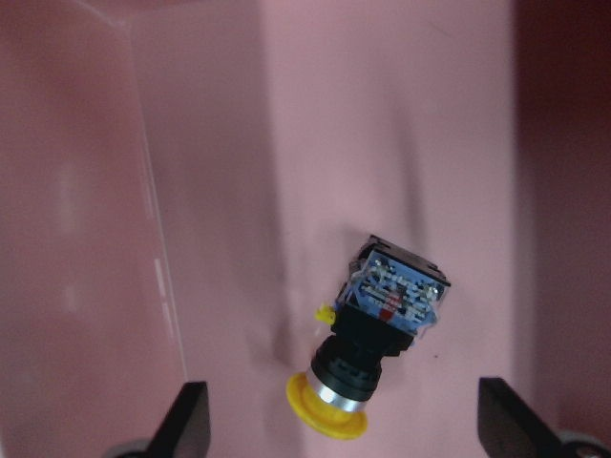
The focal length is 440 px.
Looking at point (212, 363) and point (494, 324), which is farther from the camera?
point (212, 363)

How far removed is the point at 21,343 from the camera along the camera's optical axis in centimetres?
14.4

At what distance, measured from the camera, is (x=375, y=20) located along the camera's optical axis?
176 mm

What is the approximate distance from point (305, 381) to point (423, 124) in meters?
0.12

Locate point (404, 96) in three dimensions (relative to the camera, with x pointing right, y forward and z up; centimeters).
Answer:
(4.0, 18.0, 5.4)

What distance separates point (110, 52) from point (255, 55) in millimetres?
64

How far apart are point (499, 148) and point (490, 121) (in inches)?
0.45

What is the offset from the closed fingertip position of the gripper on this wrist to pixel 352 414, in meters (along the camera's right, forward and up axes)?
(0.007, 0.024, -0.019)

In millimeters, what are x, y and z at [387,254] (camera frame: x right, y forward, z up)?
(30, 167, -9)

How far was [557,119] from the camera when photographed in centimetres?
17.5

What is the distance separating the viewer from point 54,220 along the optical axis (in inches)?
7.10

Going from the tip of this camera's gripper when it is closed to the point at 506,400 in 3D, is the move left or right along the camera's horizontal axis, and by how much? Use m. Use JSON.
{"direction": "right", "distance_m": 0.045}

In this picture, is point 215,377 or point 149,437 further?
point 215,377

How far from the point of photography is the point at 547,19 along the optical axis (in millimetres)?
168

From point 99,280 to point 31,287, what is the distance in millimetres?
30

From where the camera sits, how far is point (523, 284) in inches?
7.50

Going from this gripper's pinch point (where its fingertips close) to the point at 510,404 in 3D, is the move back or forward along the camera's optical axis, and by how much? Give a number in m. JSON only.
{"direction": "back", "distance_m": 0.035}

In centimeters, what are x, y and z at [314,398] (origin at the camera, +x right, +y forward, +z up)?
(0.3, 18.1, -6.9)

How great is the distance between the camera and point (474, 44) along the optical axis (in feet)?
0.57

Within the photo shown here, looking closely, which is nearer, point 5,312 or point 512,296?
point 5,312

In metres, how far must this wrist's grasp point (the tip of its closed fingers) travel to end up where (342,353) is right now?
0.02

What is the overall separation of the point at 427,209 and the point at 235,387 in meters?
0.13

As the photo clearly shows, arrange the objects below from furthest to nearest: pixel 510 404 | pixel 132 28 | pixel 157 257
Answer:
pixel 157 257 > pixel 132 28 > pixel 510 404

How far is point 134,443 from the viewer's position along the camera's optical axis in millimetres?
181

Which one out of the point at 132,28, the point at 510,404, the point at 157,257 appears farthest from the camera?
the point at 157,257

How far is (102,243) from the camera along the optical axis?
7.55 inches

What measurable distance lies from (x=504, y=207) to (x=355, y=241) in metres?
0.06
